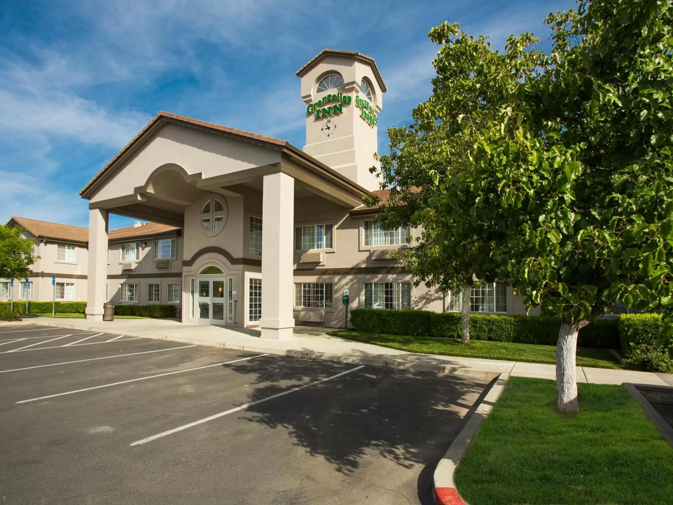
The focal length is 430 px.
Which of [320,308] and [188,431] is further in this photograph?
[320,308]

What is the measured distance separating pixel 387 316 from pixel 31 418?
13.6m

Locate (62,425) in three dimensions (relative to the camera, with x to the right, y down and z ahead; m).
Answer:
(-4.13, 2.62, 6.63)

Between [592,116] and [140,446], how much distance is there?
709cm

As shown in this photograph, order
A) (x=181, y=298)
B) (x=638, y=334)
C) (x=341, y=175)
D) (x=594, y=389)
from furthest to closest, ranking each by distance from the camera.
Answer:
(x=181, y=298) > (x=341, y=175) > (x=638, y=334) > (x=594, y=389)

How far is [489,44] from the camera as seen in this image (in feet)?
37.4

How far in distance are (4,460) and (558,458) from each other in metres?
6.64

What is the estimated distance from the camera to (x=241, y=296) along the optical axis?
839 inches

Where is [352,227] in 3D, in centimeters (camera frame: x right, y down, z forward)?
(81, -126, 2186)

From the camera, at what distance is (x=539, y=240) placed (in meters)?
4.23

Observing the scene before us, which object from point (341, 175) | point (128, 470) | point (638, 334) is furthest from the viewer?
point (341, 175)

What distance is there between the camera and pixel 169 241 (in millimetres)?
29992

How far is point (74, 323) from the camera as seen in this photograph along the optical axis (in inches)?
872

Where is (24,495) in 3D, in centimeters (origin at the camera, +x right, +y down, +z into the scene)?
(-319, 249, 450)

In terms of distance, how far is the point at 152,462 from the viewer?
17.4 feet

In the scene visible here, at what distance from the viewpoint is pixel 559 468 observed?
4.70 m

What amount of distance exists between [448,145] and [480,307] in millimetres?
10699

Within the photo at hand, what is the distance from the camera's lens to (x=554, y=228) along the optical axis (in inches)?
171

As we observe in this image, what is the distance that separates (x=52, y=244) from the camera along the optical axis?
115 feet

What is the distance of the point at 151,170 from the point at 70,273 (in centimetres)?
2065

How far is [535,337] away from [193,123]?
16504 millimetres

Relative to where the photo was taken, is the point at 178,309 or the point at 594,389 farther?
the point at 178,309

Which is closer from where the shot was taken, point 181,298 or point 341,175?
point 341,175
